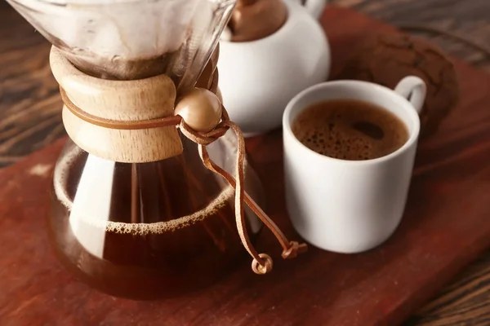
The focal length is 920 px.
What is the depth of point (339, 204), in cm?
57.0
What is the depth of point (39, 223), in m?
0.627
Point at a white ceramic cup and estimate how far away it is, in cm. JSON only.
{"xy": [351, 183], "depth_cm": 55.6}
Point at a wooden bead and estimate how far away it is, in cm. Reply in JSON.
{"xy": [199, 109], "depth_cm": 47.5}
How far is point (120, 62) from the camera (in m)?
0.480
